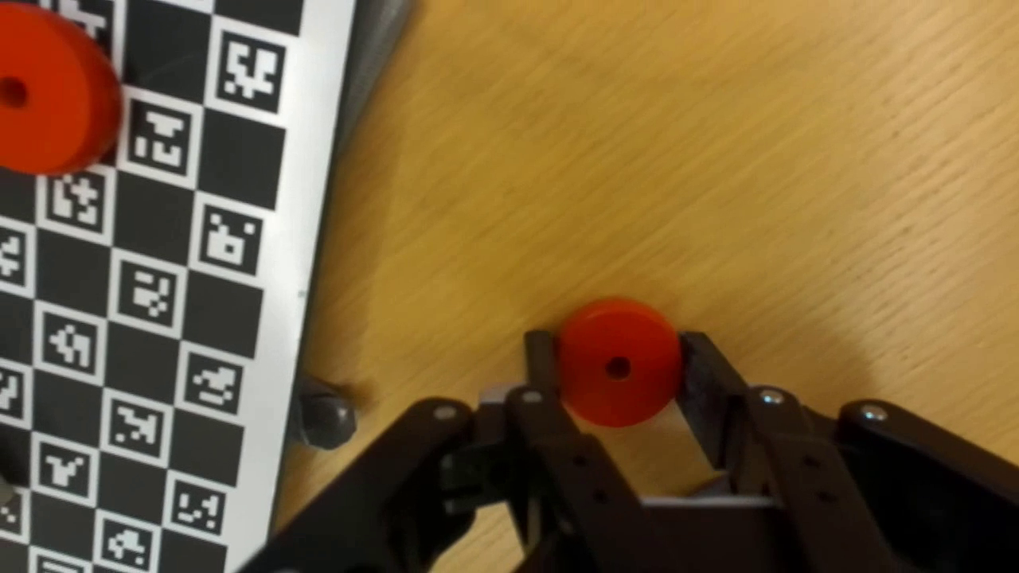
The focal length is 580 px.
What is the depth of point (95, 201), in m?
0.144
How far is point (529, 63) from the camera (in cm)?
14.9
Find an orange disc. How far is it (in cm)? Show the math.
Location: (621, 363)
Edge pixels: (619, 299), (619, 426)
Apparent span = 426 - 299 = 127 px
True span ≈ 3.6 cm
Depth = focal length * true span / apparent span = 580 * 3.6 / 127 = 16.4 cm
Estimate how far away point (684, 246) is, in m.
0.162
